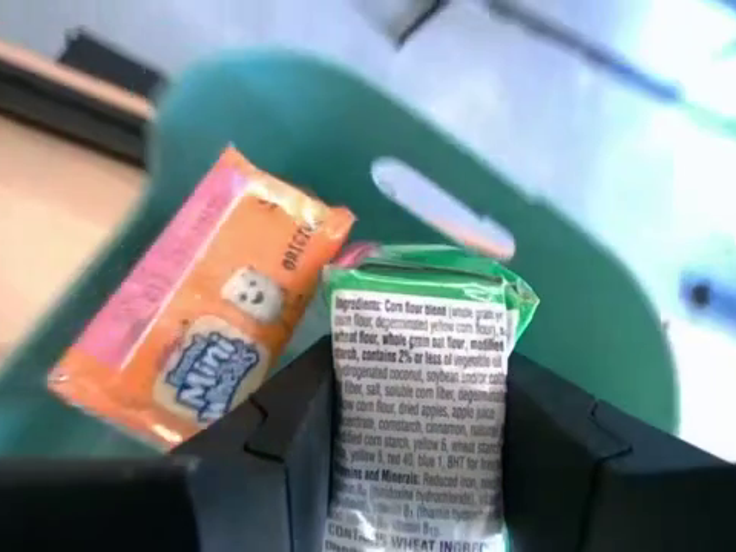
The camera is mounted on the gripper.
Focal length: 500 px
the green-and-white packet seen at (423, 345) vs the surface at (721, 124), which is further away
My answer is the surface at (721, 124).
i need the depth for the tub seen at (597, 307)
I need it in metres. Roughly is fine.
The camera is 0.17 m from the tub seen at (597, 307).
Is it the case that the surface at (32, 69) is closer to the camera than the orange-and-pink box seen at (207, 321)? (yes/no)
no
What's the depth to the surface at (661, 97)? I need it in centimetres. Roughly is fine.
Around 172 cm.
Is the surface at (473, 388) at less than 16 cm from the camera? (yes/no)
yes
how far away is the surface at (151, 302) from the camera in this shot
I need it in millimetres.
I'd say 111 mm.
